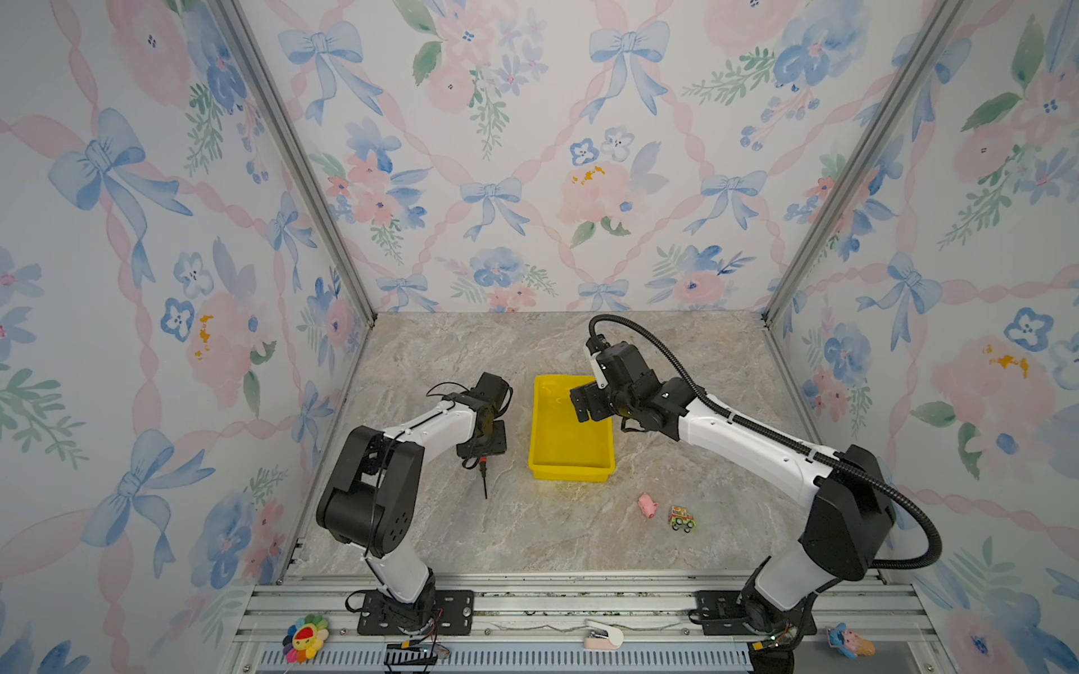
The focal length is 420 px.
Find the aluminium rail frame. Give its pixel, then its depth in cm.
(522, 623), 75.4 cm
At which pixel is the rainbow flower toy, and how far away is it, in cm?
(307, 636), 72.4 cm
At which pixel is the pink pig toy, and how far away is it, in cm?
(645, 503), 86.0 cm
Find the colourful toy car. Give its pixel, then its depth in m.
(678, 518), 0.840 m
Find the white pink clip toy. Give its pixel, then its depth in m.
(599, 637), 0.715 m
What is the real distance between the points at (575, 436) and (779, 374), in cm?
59.2
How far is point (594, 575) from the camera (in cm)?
81.8
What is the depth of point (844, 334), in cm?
96.2
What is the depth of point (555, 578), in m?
0.817
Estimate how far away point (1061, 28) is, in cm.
55.5
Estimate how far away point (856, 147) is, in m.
0.875
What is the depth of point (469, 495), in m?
0.895
